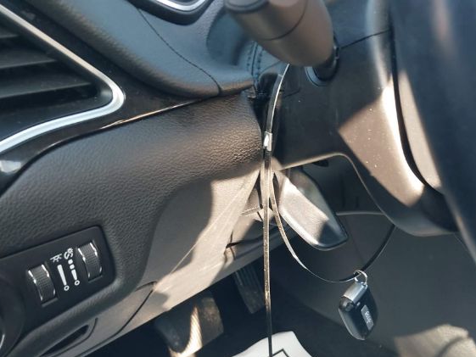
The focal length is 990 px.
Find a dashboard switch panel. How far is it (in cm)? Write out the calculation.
Pixel: (57, 273)
Edges: (18, 290), (108, 253)
Size in pixels = √((108 − 18)² + (290 − 253)²) = 97 px
True size ≈ 7.6 cm
Depth = focal length × true size ÷ size in pixels = 990 × 7.6 ÷ 97 = 77.6 cm
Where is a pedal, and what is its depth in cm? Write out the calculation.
Pixel: (190, 325)
Edges: (165, 342), (217, 306)
Size in pixels = √((217 − 165)² + (342 − 306)²) = 63 px
True size ≈ 7.1 cm
Depth = focal length × true size ÷ size in pixels = 990 × 7.1 ÷ 63 = 111.6 cm
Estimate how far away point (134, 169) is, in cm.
79.0
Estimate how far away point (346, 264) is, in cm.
109.0
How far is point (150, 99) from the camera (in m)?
0.790
